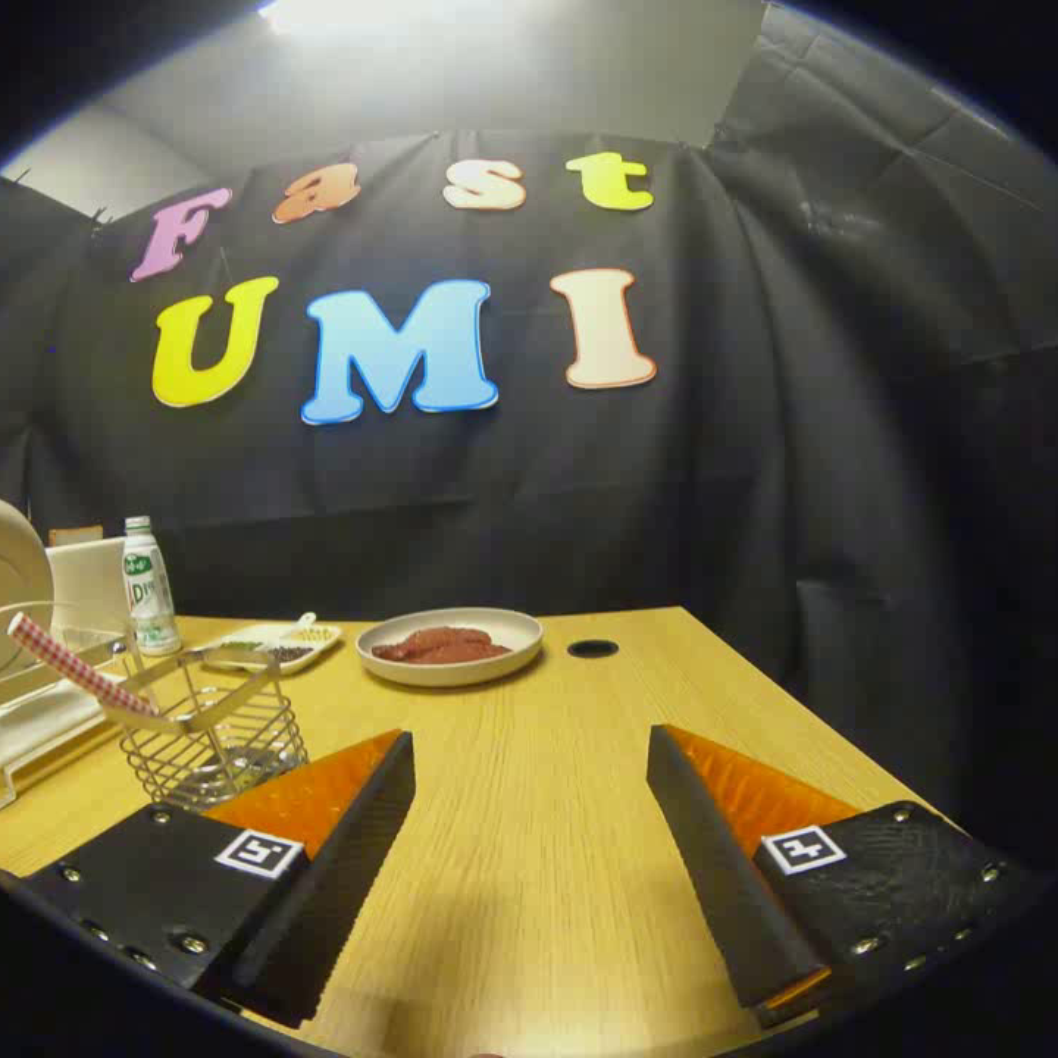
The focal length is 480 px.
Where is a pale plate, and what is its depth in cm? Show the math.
Position in the image: (509, 626)
Endpoints: (358, 655), (541, 639)
Size in pixels = sqrt((541 - 358)^2 + (655 - 639)^2) = 184 px
Actual size: about 18.0 cm
Depth = focal length * actual size / size in pixels = 480 * 18.0 / 184 = 47.0 cm
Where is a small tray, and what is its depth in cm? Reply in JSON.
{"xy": [307, 634], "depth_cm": 50.4}
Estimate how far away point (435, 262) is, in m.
0.76
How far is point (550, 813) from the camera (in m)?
0.20
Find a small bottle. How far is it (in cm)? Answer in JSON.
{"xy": [144, 567], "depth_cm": 42.6}
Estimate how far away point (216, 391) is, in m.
0.71
